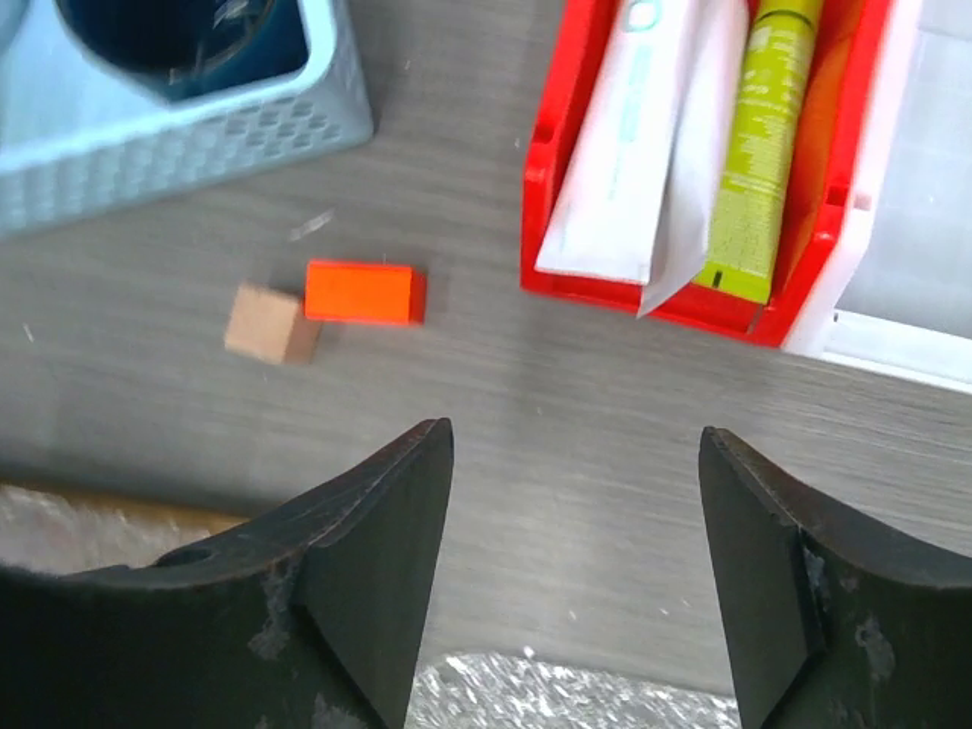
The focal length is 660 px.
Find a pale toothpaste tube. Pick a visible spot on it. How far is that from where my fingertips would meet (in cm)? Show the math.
Where the fingertips would meet: at (570, 440), depth ≈ 14.9 cm
Pale toothpaste tube: at (600, 239), depth ≈ 25.4 cm
Ahead = object depth − fingertip depth = 25.4 − 14.9 = 10.5 cm
Right of the fingertips ≈ 1.0 cm
Down from the fingertips ≈ -6.6 cm
Straight-line distance = √(ahead² + right² + down²) = √(10.5² + 1.0² + (-6.6)²) = 12.4 cm
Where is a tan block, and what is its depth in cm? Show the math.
Position in the image: (274, 334)
Opposite edges: (264, 361), (283, 293)
Size in the image = √((283 − 264)² + (361 − 293)²) = 71 px
Physical size ≈ 3.2 cm
Distance from the camera = focal length × physical size / size in the image = 660 × 3.2 / 71 = 29.7 cm
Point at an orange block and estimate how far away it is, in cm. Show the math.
Position in the image: (359, 292)
Opposite edges: (363, 322), (367, 263)
Size in the image = √((367 − 363)² + (322 − 263)²) = 59 px
Physical size ≈ 2.7 cm
Distance from the camera = focal length × physical size / size in the image = 660 × 2.7 / 59 = 30.2 cm
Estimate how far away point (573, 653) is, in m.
0.323
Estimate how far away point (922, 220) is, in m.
0.316
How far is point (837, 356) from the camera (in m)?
0.285
